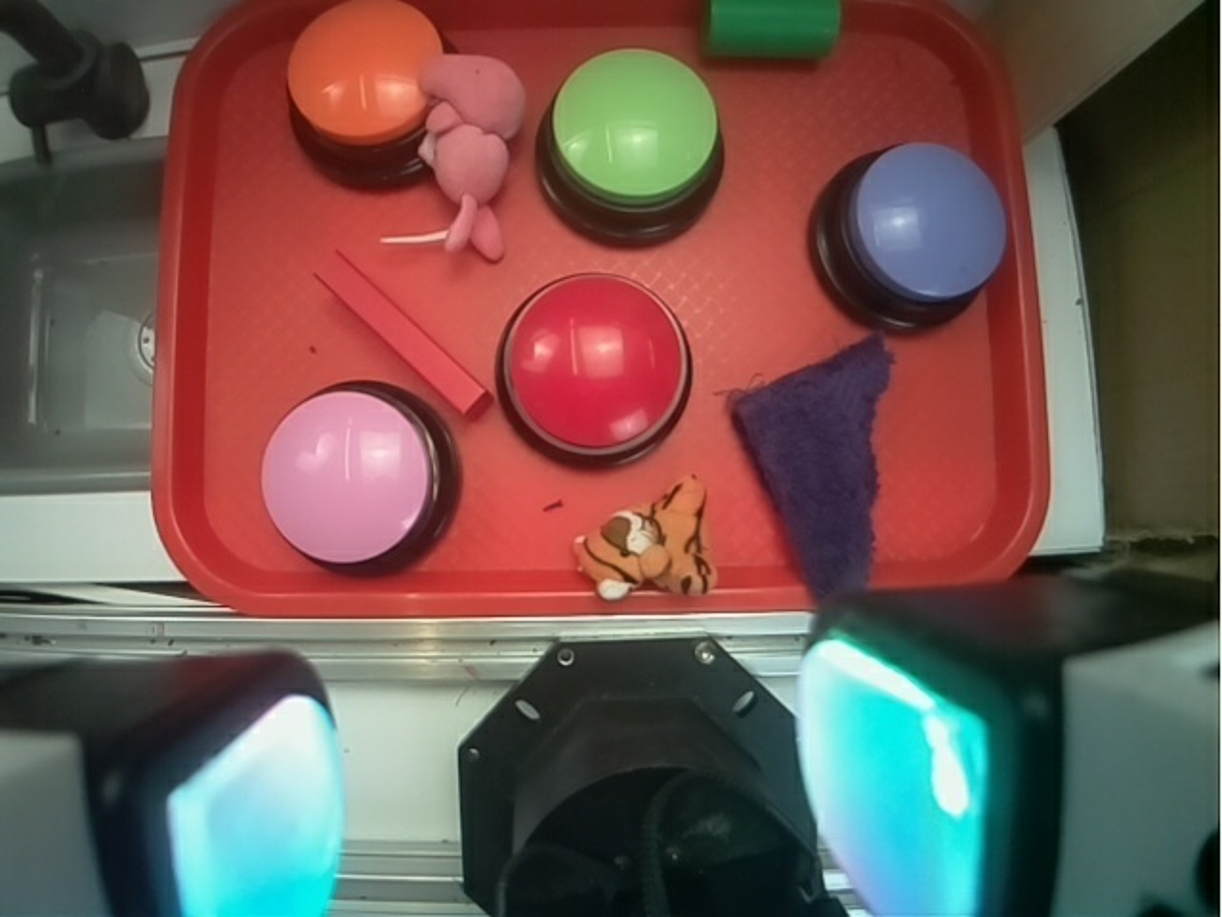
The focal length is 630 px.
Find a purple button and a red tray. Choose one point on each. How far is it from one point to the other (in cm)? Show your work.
Purple button: at (927, 214), depth ≈ 26.5 cm
Red tray: at (252, 335), depth ≈ 29.9 cm
Offset in the image plane ≈ 31.3 cm
Depth offset = 29.9 - 26.5 = 3.4 cm
Total distance = √(offset in the image plane² + depth offset²) = √(31.3² + 3.4²) = 31.5 cm
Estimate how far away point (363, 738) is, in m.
0.291
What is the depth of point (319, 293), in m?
0.299
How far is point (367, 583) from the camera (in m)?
0.287
